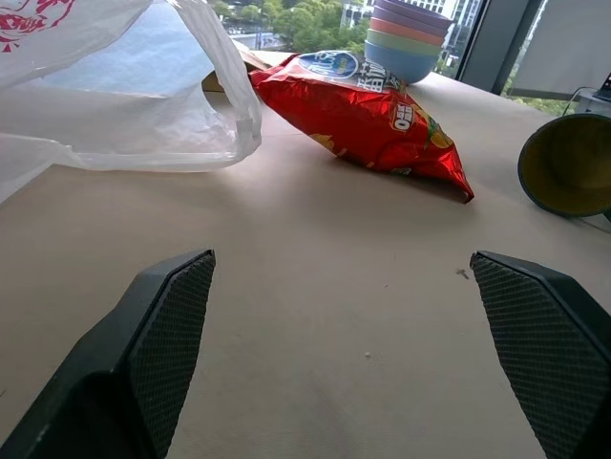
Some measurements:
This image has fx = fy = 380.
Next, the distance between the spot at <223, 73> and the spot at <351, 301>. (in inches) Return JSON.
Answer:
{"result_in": 6.2}
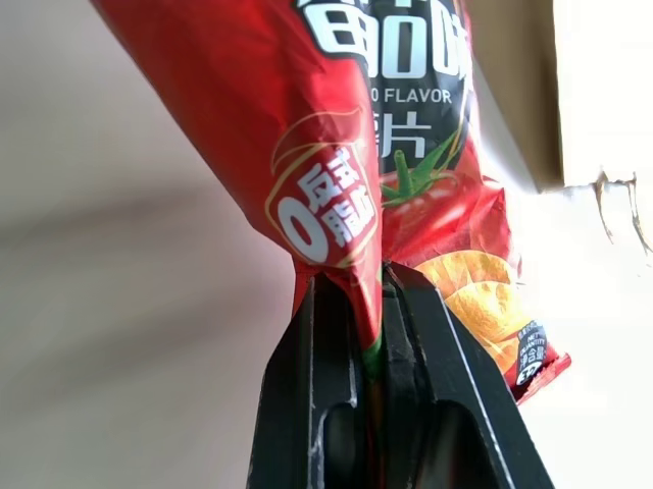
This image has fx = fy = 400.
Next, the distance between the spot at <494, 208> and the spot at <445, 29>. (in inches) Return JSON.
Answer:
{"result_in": 1.9}
